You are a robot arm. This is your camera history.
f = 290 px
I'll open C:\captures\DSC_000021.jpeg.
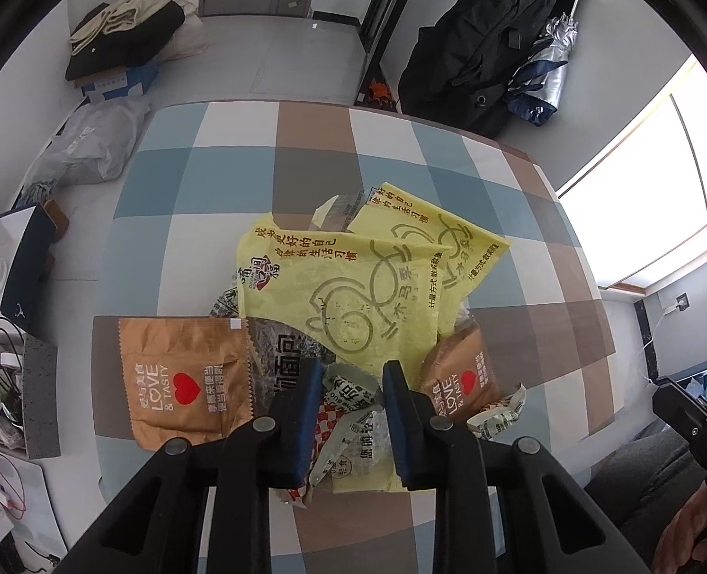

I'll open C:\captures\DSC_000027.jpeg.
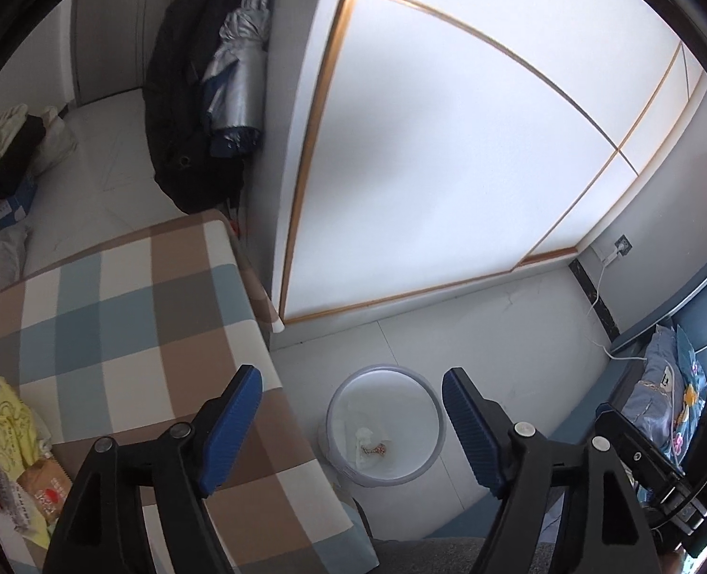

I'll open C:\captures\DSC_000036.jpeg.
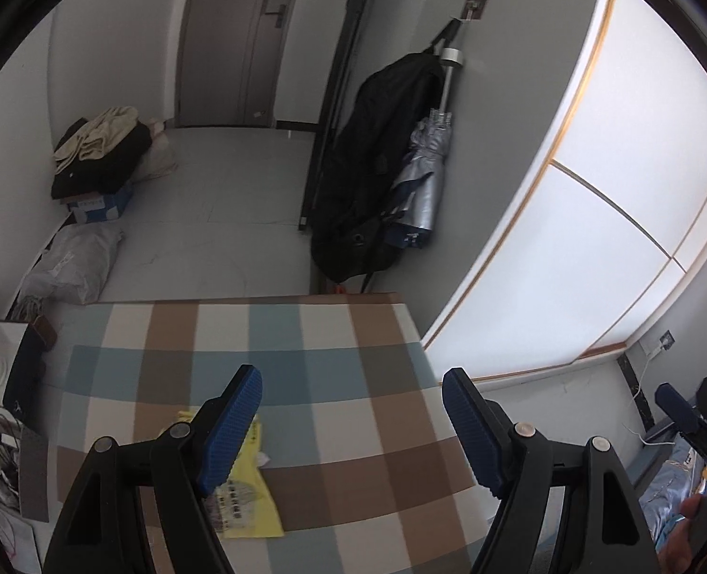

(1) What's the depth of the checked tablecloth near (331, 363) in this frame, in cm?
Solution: I'd estimate 31.7 centimeters.
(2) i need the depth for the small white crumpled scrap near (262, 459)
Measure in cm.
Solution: Approximately 22.0 centimeters.
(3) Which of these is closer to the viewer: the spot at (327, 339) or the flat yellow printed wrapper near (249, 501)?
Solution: the flat yellow printed wrapper near (249, 501)
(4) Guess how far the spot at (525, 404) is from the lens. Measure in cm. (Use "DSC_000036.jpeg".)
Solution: It's roughly 83.0 centimeters from the lens.
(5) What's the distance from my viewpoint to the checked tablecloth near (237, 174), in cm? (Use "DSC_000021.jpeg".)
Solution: Approximately 17.3 centimeters.
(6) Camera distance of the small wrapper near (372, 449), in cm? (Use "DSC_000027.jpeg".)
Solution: It's roughly 56.0 centimeters from the lens.
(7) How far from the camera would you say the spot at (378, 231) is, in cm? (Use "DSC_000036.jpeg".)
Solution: Its depth is about 49.2 centimeters.
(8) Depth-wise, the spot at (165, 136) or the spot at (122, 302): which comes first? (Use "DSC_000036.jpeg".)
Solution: Should be the spot at (122, 302).
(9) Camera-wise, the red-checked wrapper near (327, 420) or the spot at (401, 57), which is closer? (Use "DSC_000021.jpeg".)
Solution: The red-checked wrapper near (327, 420) is closer.
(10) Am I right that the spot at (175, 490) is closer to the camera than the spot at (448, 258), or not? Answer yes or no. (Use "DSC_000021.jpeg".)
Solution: yes
